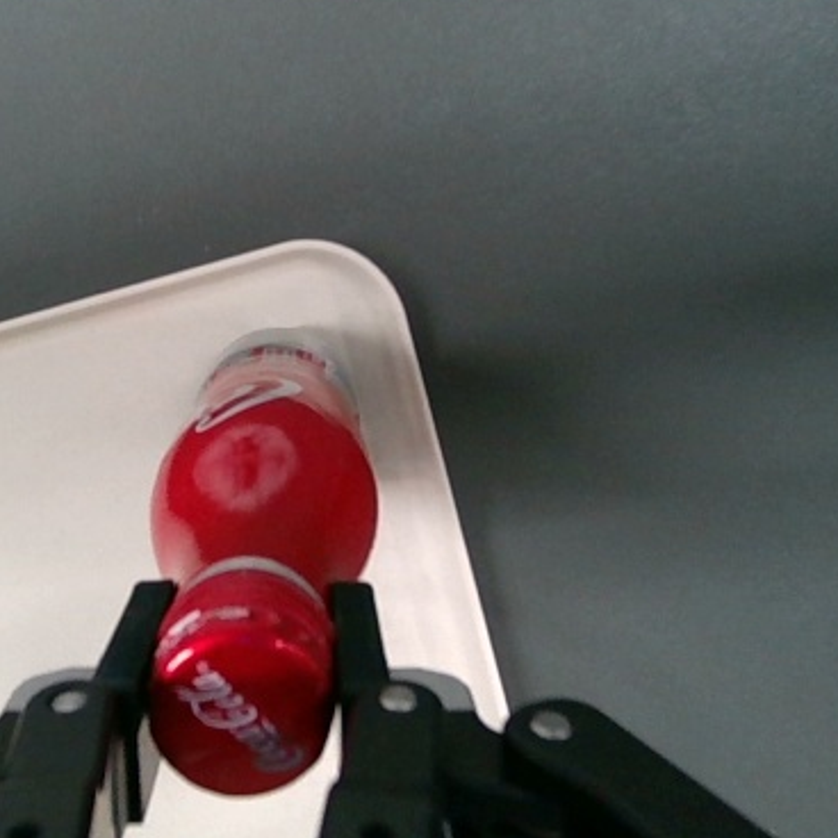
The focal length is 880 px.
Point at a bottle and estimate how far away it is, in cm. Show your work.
Location: (265, 502)
Edge pixels: (158, 562), (363, 562)
Apparent size = 363 − 158 = 205 px
True size ≈ 4.0 cm
Depth = focal length × true size ÷ apparent size = 880 × 4.0 ÷ 205 = 17.2 cm
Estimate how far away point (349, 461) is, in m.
0.183
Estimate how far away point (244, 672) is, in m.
0.117
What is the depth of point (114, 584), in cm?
30.9
